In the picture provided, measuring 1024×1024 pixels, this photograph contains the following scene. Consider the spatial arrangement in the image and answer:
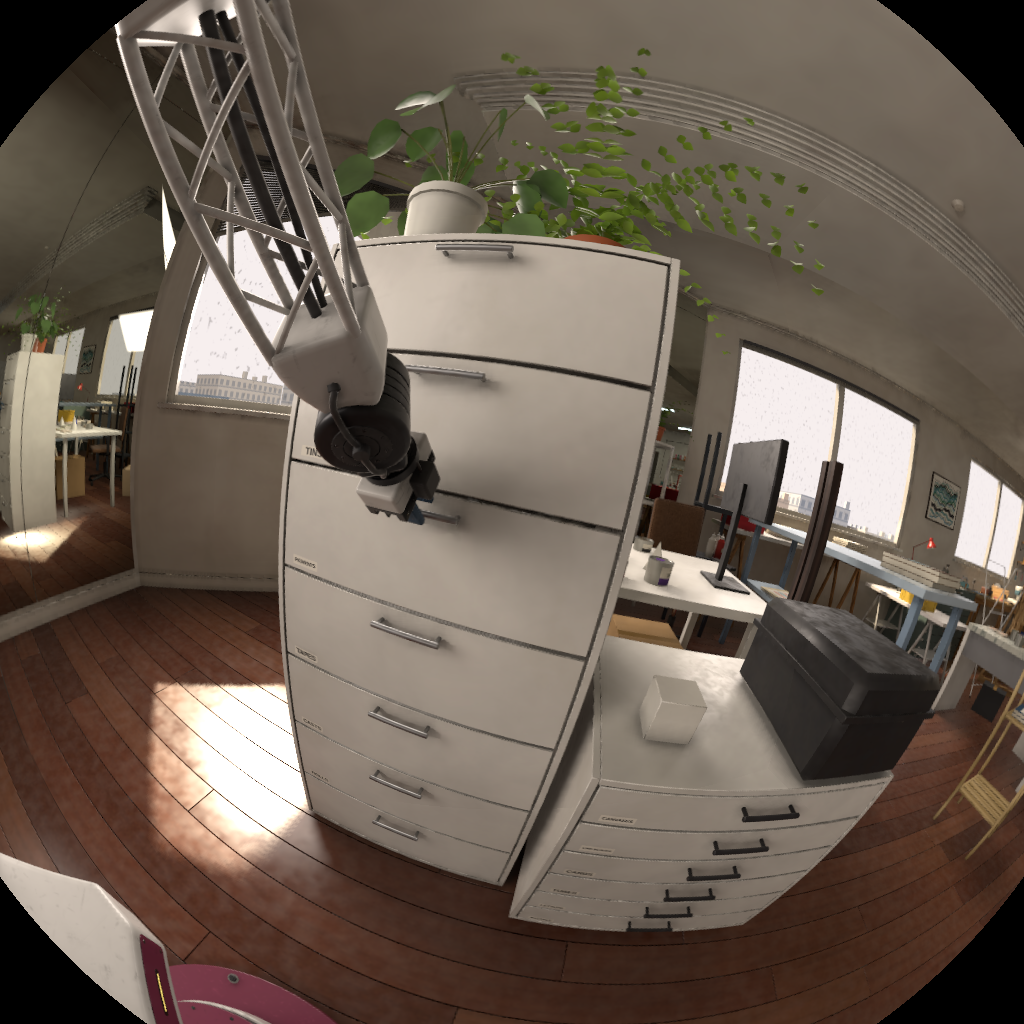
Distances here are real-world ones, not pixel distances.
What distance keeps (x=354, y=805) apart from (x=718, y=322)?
4.256 metres

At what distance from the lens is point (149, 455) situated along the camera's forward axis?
54.95 inches

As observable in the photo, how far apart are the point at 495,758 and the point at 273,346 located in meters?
0.698

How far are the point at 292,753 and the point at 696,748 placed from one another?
1.228 metres

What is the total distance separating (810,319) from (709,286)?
1.055 meters

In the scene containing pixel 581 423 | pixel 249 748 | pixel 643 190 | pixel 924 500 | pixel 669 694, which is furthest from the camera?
pixel 924 500

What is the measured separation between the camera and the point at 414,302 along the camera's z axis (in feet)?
1.680

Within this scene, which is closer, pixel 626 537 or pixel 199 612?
pixel 626 537

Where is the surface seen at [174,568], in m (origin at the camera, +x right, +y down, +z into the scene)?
(-1.999, 0.335, 1.600)

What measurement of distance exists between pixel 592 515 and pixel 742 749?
510 millimetres

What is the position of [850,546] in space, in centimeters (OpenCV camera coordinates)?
(323.3, 33.0, 259.1)

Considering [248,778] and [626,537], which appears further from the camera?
[248,778]

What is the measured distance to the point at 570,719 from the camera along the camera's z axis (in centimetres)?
55.3

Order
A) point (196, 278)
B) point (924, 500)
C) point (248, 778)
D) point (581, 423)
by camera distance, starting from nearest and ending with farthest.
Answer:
point (581, 423) < point (248, 778) < point (196, 278) < point (924, 500)

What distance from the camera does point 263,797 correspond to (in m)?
0.735

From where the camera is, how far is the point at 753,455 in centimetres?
122.6

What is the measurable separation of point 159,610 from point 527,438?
2.182 meters

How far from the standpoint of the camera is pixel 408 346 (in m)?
0.523

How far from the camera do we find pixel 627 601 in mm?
3163

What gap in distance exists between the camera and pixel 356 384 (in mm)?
261

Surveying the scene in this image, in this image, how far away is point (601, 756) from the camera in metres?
0.478

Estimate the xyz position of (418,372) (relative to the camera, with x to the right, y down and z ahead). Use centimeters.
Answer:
(-13.1, -19.6, 49.7)

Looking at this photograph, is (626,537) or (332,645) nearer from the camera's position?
(626,537)
